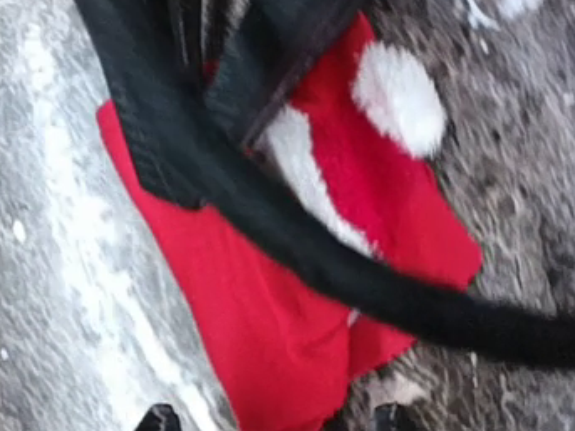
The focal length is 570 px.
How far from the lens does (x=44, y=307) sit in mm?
142

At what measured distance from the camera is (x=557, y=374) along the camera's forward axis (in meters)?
0.142

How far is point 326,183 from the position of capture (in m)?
0.138

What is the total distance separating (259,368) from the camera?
0.118 meters

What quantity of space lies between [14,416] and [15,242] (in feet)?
0.159

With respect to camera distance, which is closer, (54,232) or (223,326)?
(223,326)

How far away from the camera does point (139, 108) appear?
0.115m

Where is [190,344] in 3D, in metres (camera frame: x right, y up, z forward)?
(-0.025, -0.033, 0.142)

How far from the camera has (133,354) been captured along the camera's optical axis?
14.1 cm

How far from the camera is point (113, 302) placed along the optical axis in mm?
142

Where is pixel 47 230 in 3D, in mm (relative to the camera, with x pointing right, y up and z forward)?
(-64, -4, 144)

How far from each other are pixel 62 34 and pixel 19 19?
1.6cm

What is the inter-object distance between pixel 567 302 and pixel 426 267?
0.045 meters

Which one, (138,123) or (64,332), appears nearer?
(138,123)

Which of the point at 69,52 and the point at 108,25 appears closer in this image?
the point at 108,25

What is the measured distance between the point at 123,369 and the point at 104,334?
10 millimetres

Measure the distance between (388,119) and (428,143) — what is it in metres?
0.012

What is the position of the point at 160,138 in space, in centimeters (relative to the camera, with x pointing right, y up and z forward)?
(-2.6, 1.6, 11.7)

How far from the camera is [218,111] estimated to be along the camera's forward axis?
10.9cm

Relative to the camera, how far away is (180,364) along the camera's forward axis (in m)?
0.141
